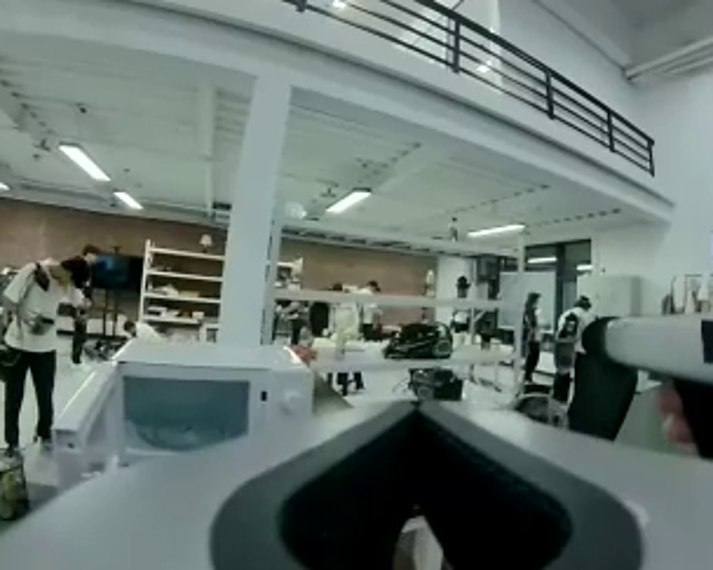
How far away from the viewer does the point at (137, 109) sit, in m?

Approx. 2.71 meters.

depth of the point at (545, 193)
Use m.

Approx. 3.95 meters.

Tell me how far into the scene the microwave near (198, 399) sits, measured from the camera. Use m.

Approx. 0.88 meters.

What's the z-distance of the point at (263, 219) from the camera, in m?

Approx. 1.79 meters.

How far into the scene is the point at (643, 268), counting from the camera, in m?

Approx. 4.09 meters.

